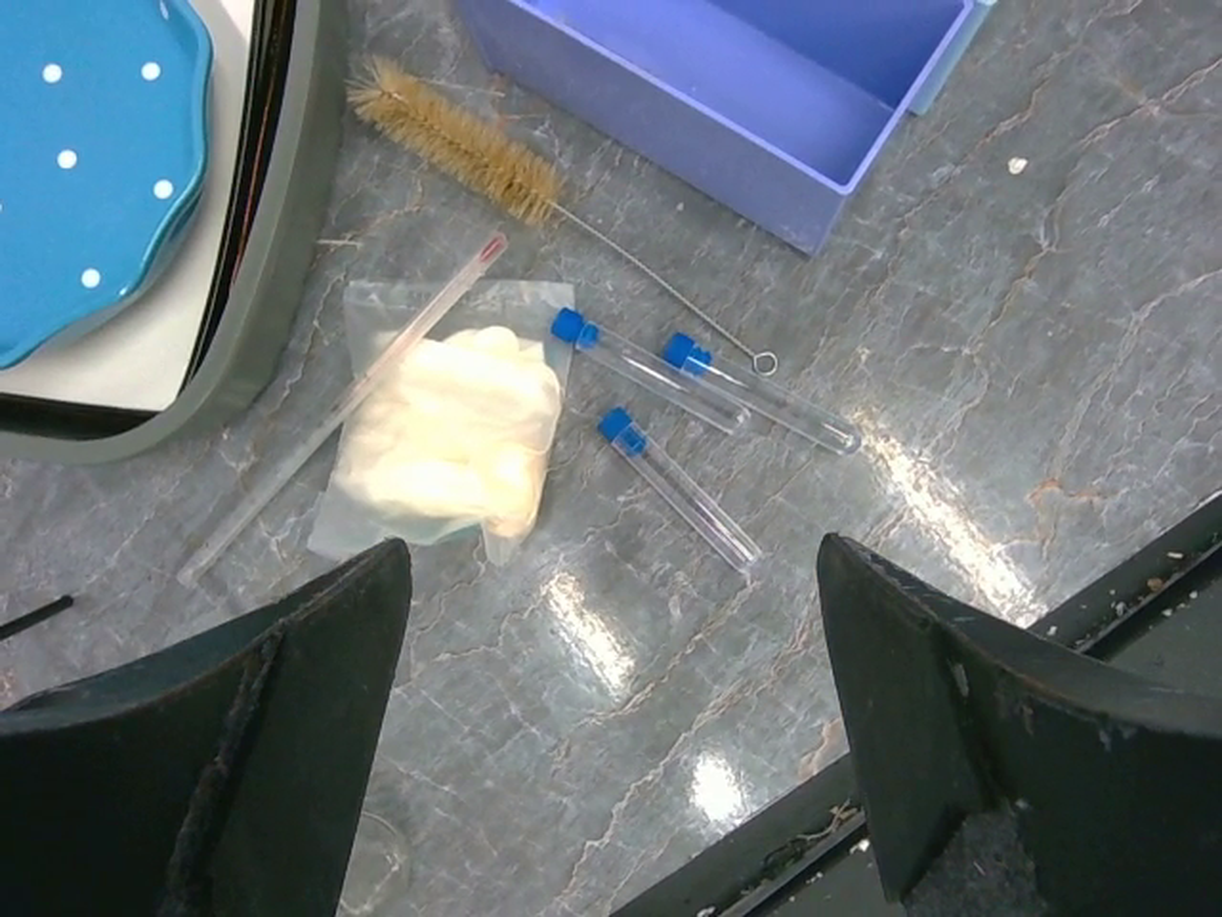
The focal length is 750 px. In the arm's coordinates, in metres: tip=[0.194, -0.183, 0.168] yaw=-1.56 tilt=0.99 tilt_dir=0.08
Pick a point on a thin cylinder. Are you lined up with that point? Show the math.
Thin cylinder: at (655, 467)
Where the gripper would land if lowered straight down: (656, 546)
Offset right in the image: about -0.001 m
Offset up in the image: about 0.032 m
Image right, in the arm's axes = (cos(yaw), sin(yaw)) = (cos(-1.56), sin(-1.56)) = (0.011, -1.000)
Image up, in the arm's axes = (-sin(yaw), cos(yaw)) = (1.000, 0.011)
Move = offset right * image right + offset up * image up = -0.001 * (0.011, -1.000) + 0.032 * (1.000, 0.011) = (0.032, 0.001) m
Goal = tip + move = (0.194, -0.183) + (0.032, 0.001) = (0.226, -0.182) m
Length of the move = sqrt(0.032^2 + 0.001^2) = 0.032 m
Lined up (within 0.02 m)? 0.032 >= 0.02, so no
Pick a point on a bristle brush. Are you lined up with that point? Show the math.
Bristle brush: at (499, 167)
Where the gripper would land if lowered straight down: (656, 546)
Offset right in the image: about -0.061 m
Offset up in the image: about 0.153 m
Image right, in the arm's axes = (cos(yaw), sin(yaw)) = (cos(-1.56), sin(-1.56)) = (0.011, -1.000)
Image up, in the arm's axes = (-sin(yaw), cos(yaw)) = (1.000, 0.011)
Move = offset right * image right + offset up * image up = -0.061 * (0.011, -1.000) + 0.153 * (1.000, 0.011) = (0.152, 0.063) m
Goal = tip + move = (0.194, -0.183) + (0.152, 0.063) = (0.346, -0.120) m
Length of the move = sqrt(0.152^2 + 0.063^2) = 0.165 m
Lined up (within 0.02 m)? 0.165 >= 0.02, so no
